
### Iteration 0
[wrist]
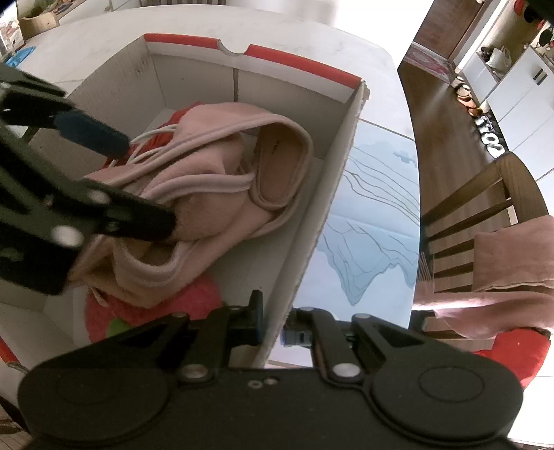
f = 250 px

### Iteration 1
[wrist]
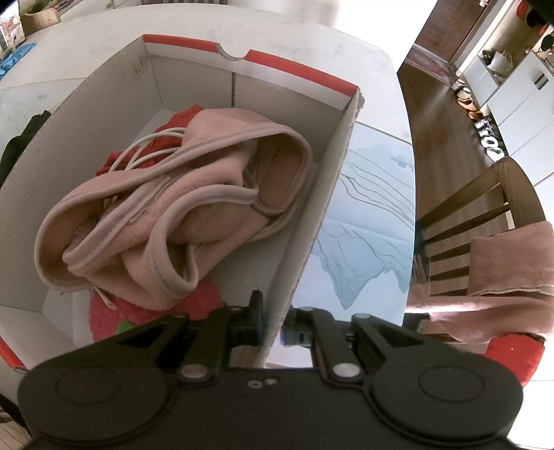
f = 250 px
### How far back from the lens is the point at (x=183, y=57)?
Estimated at 178 mm.

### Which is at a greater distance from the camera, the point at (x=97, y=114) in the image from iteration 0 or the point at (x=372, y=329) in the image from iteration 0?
Farther: the point at (x=97, y=114) in the image from iteration 0

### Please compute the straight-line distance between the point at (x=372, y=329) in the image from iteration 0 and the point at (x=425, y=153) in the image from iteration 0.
It's about 1731 mm.

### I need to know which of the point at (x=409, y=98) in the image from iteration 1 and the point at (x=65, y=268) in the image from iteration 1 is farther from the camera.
The point at (x=409, y=98) in the image from iteration 1 is further away.

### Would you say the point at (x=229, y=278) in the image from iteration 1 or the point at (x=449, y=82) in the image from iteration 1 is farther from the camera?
The point at (x=449, y=82) in the image from iteration 1, by depth.

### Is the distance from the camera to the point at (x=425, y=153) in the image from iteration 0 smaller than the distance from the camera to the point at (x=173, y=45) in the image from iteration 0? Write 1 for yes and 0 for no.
0

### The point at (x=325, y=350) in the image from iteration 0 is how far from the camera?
Roughly 66 mm.

